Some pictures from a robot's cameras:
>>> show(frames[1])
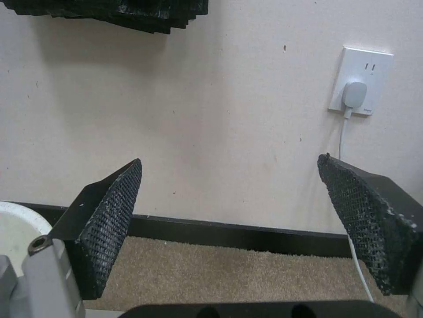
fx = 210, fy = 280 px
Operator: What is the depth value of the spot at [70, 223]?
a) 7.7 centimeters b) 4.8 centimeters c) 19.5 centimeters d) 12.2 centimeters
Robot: a
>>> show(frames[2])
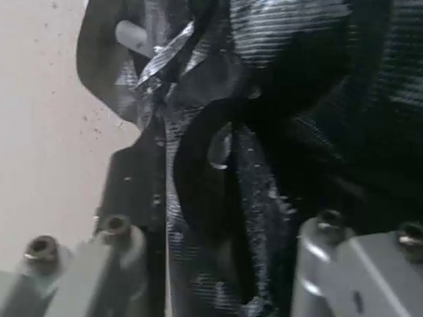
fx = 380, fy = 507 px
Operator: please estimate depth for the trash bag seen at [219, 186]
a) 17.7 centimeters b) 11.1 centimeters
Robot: b
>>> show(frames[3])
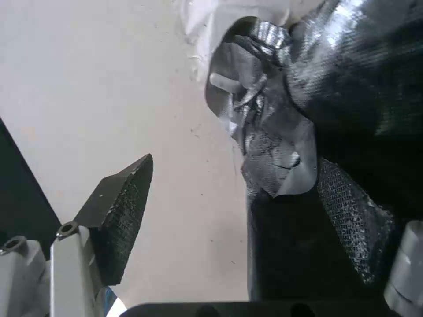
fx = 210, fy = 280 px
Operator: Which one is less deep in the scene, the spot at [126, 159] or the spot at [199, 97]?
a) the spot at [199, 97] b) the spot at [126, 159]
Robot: a
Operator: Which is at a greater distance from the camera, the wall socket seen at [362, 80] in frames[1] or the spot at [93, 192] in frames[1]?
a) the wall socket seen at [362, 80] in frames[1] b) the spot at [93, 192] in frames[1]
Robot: a
